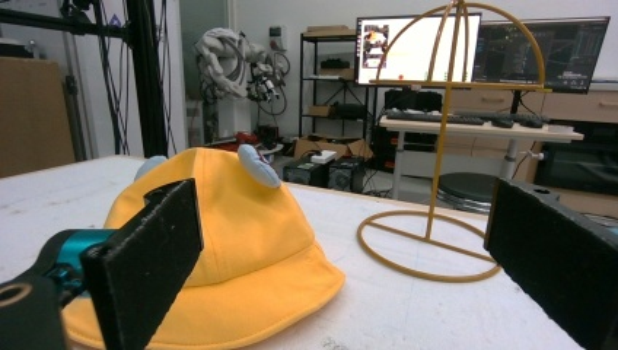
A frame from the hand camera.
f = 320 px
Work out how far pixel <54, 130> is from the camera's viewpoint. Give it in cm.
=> 161.8 cm.
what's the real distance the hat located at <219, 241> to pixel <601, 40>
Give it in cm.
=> Roughly 184.9 cm in a straight line.
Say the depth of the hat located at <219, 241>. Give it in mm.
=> It's roughly 231 mm from the lens.
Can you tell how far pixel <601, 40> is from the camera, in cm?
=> It's 136.0 cm away.
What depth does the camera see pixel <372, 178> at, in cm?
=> 265.2 cm.
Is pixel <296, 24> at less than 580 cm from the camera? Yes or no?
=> Yes
